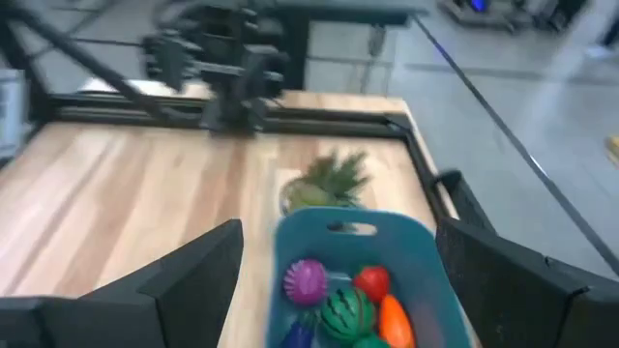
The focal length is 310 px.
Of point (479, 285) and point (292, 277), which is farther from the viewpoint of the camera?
point (292, 277)

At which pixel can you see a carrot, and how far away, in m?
(394,319), 0.360 m

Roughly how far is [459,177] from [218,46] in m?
0.454

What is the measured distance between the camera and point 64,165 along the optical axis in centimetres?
53.2

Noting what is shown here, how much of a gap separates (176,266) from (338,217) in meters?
0.307

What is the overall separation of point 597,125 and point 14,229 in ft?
11.205

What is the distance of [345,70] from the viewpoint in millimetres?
2767

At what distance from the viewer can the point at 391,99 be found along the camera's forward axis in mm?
780

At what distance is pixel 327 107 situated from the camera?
2.372 feet

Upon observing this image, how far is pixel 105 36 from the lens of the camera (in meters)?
2.695

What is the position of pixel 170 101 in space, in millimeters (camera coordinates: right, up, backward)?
(-300, 161, -670)

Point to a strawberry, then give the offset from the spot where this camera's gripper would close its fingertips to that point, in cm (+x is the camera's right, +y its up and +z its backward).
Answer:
(372, 283), offset (6.6, -11.4, -27.8)

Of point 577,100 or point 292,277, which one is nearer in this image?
point 292,277

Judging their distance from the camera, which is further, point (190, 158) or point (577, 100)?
point (577, 100)

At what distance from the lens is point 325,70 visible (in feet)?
8.941

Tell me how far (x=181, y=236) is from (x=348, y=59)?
2766 millimetres

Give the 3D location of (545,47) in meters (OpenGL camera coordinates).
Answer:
(2.698, 1.485, -3.592)

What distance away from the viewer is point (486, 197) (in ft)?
5.792

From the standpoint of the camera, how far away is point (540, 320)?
64 mm

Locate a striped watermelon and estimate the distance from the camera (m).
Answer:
(345, 311), 0.346 m
